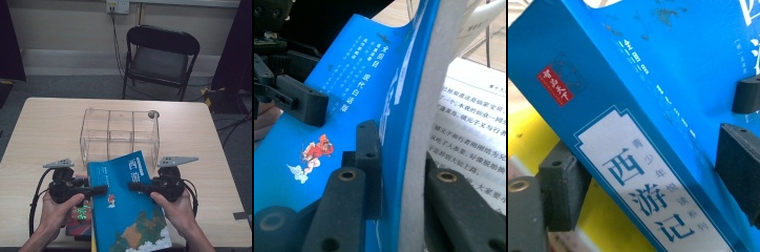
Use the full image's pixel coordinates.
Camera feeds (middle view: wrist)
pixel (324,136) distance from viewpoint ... 160 millimetres
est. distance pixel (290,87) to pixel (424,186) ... 113 millimetres
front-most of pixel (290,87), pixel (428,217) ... pixel (428,217)
